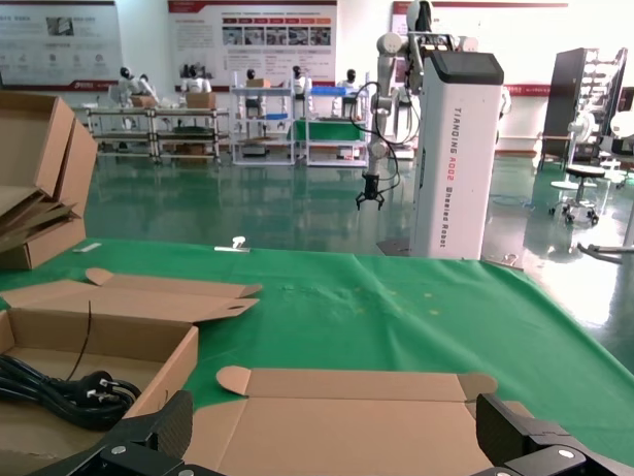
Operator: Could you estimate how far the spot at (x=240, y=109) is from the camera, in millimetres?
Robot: Approximately 5451 mm.
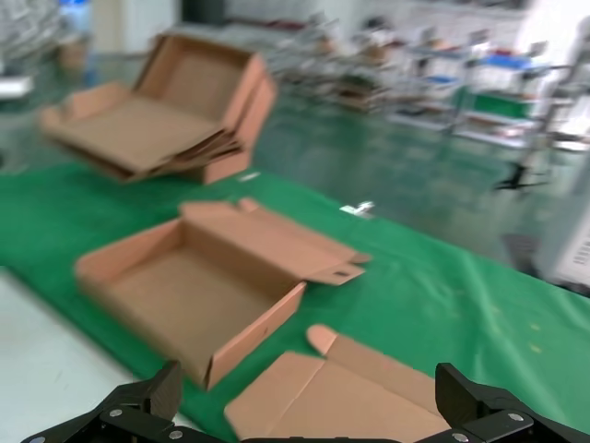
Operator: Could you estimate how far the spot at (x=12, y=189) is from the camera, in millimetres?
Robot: Approximately 692 mm.
